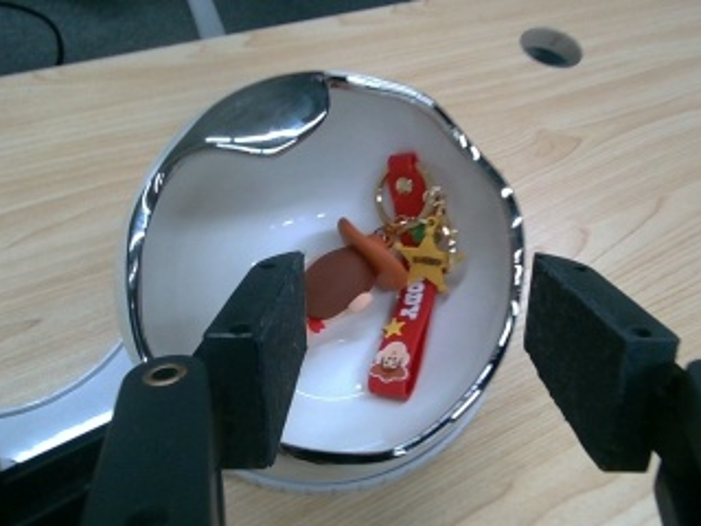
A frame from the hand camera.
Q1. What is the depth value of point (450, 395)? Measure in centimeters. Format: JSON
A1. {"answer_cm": 15.8}

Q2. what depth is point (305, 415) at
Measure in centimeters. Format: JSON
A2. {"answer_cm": 18.1}

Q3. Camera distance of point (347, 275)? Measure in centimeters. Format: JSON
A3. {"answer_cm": 19.7}

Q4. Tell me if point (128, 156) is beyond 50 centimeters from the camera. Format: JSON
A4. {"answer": false}

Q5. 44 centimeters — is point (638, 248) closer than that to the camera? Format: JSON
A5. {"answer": true}

